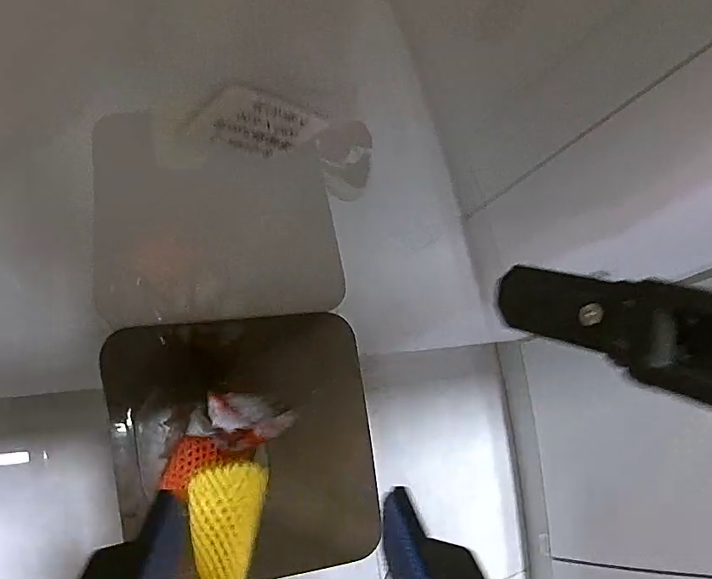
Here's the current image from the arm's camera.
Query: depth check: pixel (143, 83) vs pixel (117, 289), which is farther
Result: Pixel (117, 289)
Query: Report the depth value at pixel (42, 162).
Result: 5.4 inches
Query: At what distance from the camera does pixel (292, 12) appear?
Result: 4.2 inches
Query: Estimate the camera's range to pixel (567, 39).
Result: 5.0 inches
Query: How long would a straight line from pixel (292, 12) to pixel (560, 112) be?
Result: 4.3 inches
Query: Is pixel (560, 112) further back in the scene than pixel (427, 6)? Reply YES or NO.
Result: YES
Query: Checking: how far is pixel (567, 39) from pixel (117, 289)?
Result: 9.8 inches
